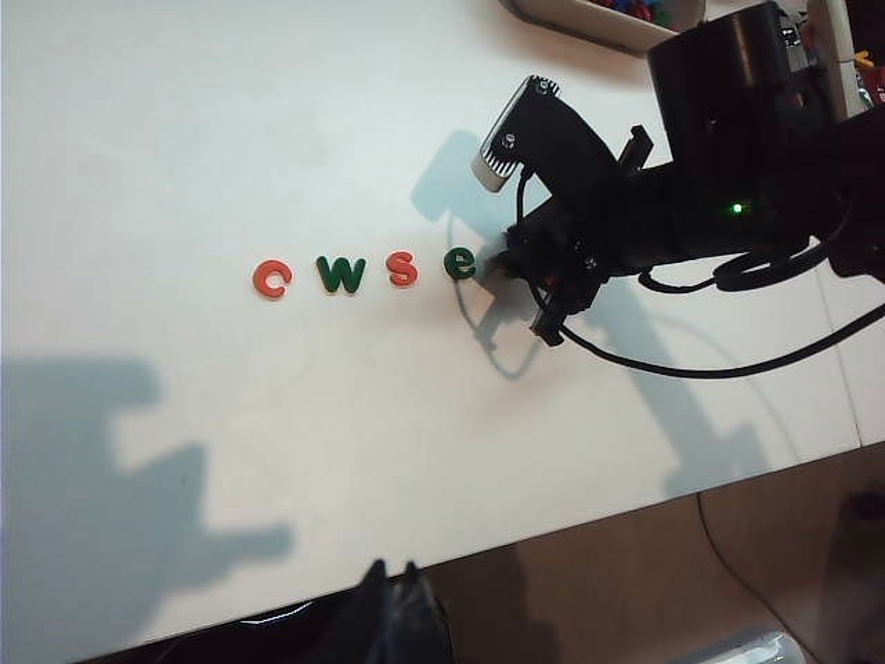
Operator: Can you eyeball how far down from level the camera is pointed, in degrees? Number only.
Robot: 66
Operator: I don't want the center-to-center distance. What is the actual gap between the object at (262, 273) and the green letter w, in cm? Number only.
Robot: 1.7
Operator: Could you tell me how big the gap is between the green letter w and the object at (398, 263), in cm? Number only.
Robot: 1.5
